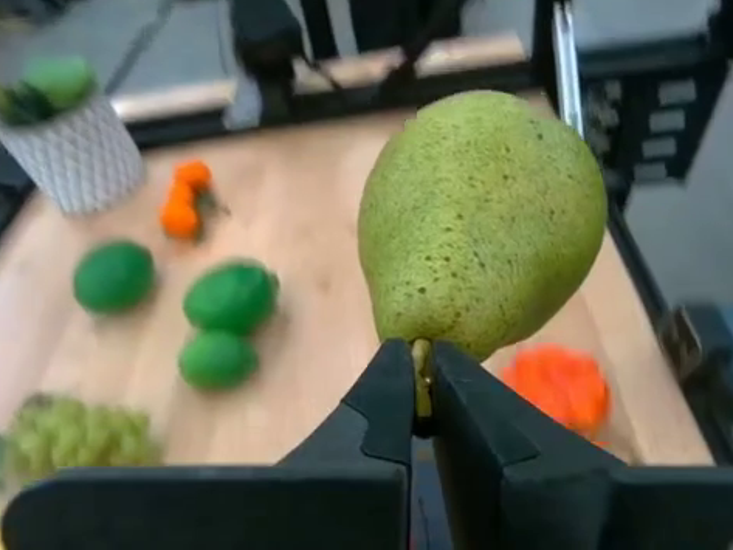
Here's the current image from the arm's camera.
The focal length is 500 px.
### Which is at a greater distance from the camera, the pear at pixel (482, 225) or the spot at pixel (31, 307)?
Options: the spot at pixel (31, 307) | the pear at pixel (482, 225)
the spot at pixel (31, 307)

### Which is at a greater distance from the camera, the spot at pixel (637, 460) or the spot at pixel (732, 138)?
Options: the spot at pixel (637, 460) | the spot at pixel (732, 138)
the spot at pixel (732, 138)

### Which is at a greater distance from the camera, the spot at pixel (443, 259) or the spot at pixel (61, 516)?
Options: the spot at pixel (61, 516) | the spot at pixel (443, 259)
the spot at pixel (443, 259)

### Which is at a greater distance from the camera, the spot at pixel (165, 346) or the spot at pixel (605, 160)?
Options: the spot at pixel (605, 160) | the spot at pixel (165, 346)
the spot at pixel (605, 160)

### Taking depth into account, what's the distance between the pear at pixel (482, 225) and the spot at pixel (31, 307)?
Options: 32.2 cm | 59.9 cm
59.9 cm

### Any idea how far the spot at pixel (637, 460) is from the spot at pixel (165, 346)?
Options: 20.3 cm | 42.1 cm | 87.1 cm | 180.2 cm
42.1 cm

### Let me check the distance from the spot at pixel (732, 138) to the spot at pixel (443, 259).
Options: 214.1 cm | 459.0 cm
214.1 cm

